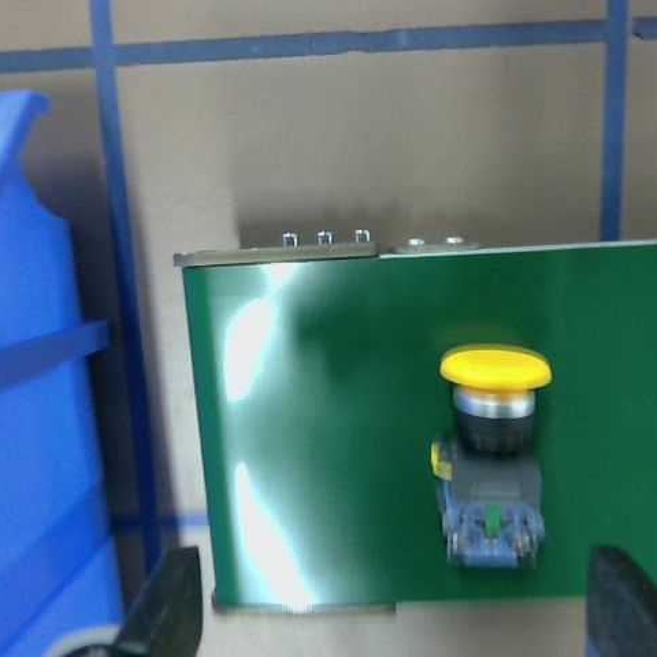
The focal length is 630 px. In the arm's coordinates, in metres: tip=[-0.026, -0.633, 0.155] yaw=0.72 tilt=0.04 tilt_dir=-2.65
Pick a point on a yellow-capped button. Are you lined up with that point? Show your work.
Yellow-capped button: at (492, 368)
Spot straight below the gripper: (392, 446)
Gap right in the image ~ 0.039 m
Gap up in the image ~ 0.032 m
Image right, in the arm's axes = (cos(yaw), sin(yaw)) = (cos(0.72), sin(0.72)) = (0.752, 0.659)
Image up, in the arm's axes = (-sin(yaw), cos(yaw)) = (-0.659, 0.752)
Move = gap right * image right + gap up * image up = 0.039 * (0.752, 0.659) + 0.032 * (-0.659, 0.752) = (0.008, 0.050) m
Target = tip + move = (-0.026, -0.633) + (0.008, 0.050) = (-0.018, -0.583) m
Length of the move = sqrt(0.008**2 + 0.050**2) = 0.051 m
Lined up (within 0.02 m)? 0.051 >= 0.02, so no
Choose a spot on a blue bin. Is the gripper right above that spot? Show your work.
Blue bin: at (8, 516)
Spot straight below the gripper: (392, 446)
Gap right in the image ~ -0.148 m
Gap up in the image ~ -0.020 m
Image right, in the arm's axes = (cos(yaw), sin(yaw)) = (cos(0.72), sin(0.72)) = (0.752, 0.659)
Image up, in the arm's axes = (-sin(yaw), cos(yaw)) = (-0.659, 0.752)
Move = gap right * image right + gap up * image up = -0.148 * (0.752, 0.659) + (-0.020) * (-0.659, 0.752) = (-0.098, -0.113) m
Target = tip + move = (-0.026, -0.633) + (-0.098, -0.113) = (-0.124, -0.746) m
Length of the move = sqrt((-0.098)**2 + (-0.113)**2) = 0.150 m
Lined up (within 0.02 m)? 0.150 >= 0.02, so no
